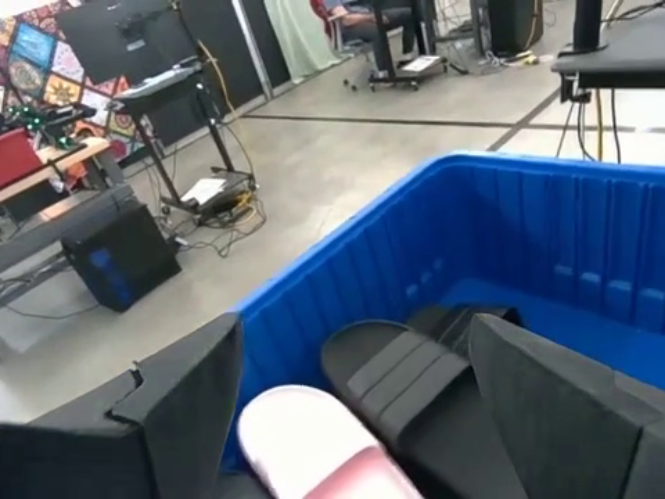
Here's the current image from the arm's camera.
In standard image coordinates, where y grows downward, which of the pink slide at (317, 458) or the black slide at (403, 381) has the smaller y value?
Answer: the black slide
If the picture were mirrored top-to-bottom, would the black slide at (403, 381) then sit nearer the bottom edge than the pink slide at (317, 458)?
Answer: yes
